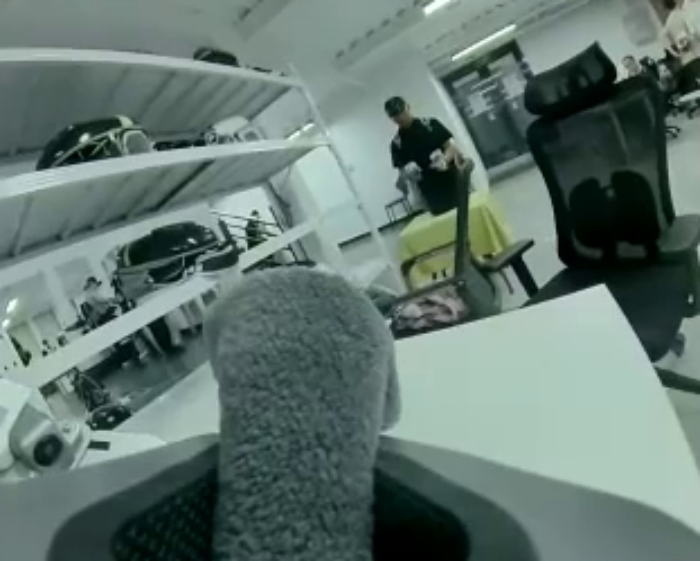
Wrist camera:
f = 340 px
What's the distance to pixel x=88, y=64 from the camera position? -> around 787 mm
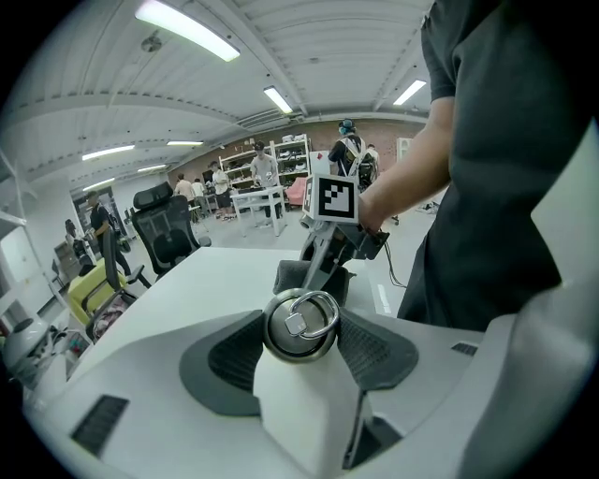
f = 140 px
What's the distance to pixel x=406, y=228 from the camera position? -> around 2157 mm
